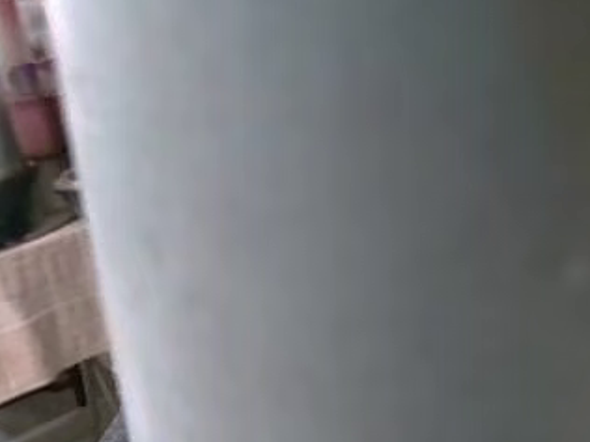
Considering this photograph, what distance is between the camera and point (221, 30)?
49 mm

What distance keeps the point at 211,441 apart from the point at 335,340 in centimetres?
1.4

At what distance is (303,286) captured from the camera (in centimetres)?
5.1

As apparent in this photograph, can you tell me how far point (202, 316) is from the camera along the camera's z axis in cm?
5.5

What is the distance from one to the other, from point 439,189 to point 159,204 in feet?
0.066

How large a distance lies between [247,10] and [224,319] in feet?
0.070

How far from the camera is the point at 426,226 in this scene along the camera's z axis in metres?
0.049

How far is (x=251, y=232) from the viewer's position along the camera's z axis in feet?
0.169

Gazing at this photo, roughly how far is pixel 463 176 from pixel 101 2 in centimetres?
2.7

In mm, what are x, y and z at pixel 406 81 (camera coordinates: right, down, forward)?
(7, -9, 47)

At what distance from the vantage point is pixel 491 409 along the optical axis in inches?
1.99

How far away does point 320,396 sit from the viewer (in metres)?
0.053

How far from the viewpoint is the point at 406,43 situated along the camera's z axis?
0.152ft

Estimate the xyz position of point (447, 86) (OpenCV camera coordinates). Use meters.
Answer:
(0.009, -0.008, 0.047)

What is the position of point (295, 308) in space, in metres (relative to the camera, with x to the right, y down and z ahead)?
(0.000, 0.006, 0.052)

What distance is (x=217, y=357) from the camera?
55 millimetres
